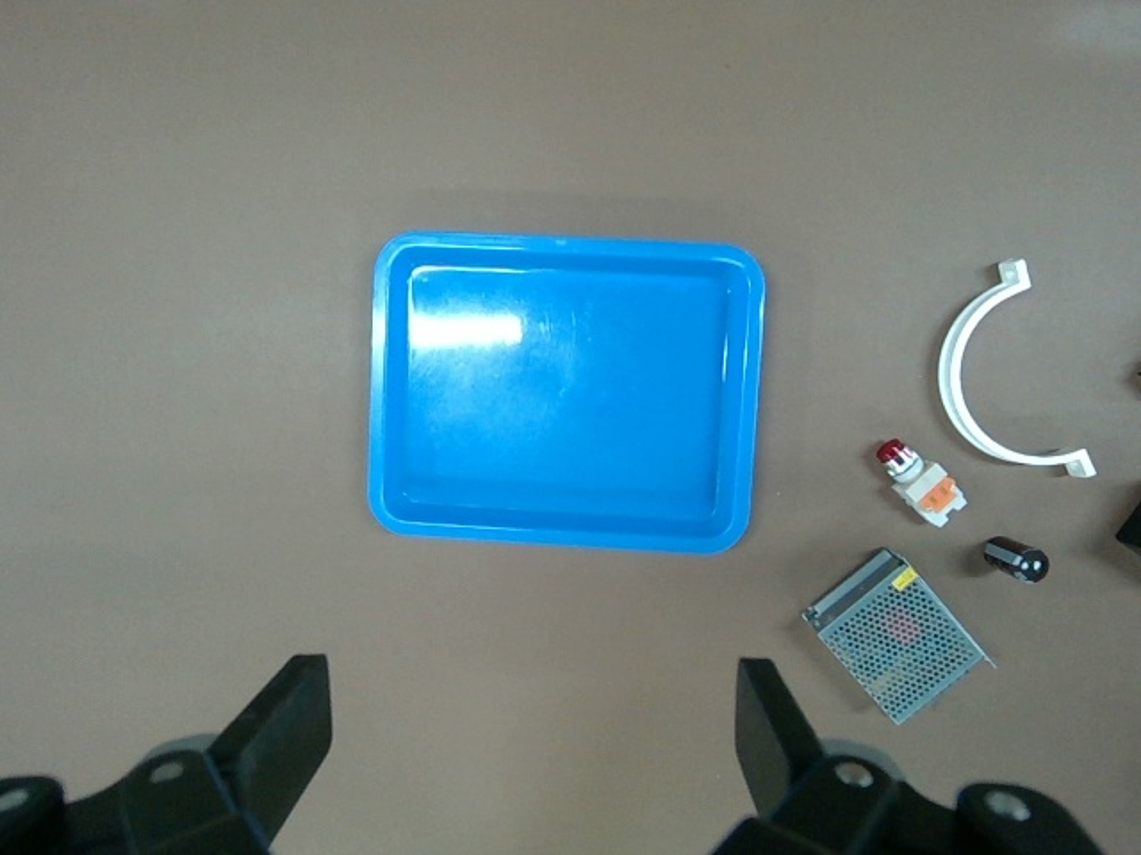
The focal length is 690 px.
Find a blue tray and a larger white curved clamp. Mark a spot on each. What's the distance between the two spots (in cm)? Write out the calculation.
Blue tray: pixel (564, 382), depth ≈ 62.2 cm
Larger white curved clamp: pixel (1011, 271), depth ≈ 58.5 cm
Offset in the image plane ≈ 39.3 cm
Depth offset = 62.2 − 58.5 = 3.7 cm
Distance = √(offset in the image plane² + depth offset²) = √(39.3² + 3.7²) = 39.5 cm
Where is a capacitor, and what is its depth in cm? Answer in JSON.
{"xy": [1024, 561], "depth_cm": 57.0}
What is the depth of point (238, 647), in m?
0.65
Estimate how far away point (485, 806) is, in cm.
65.7
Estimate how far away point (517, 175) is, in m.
0.61
